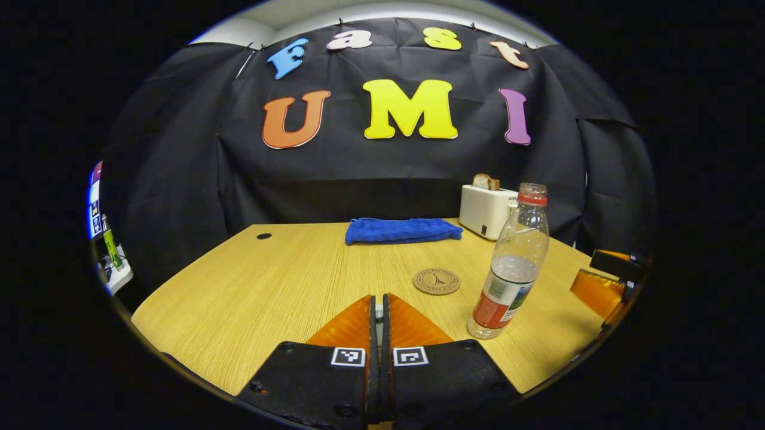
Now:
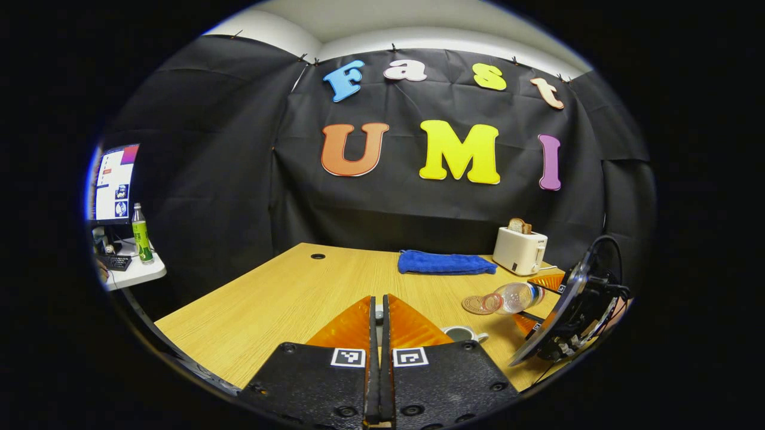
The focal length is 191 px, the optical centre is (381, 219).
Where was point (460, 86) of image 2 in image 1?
[408, 47]
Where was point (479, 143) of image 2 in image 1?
[429, 97]
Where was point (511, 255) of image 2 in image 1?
[479, 216]
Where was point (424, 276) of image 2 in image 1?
[373, 246]
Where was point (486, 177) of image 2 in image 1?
[441, 131]
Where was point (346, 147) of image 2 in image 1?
[287, 119]
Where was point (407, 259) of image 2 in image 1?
[357, 228]
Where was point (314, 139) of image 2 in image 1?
[256, 117]
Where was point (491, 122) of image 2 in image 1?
[443, 78]
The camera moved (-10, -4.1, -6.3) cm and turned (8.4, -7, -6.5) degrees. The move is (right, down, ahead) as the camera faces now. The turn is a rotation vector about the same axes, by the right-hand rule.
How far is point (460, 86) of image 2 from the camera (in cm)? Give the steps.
In image 1: (408, 47)
Lens distortion: too large to triangulate
Estimated depth ~ 65.6 cm
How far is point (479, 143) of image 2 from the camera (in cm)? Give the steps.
In image 1: (429, 97)
Lens distortion: too large to triangulate
Estimated depth ~ 65.7 cm
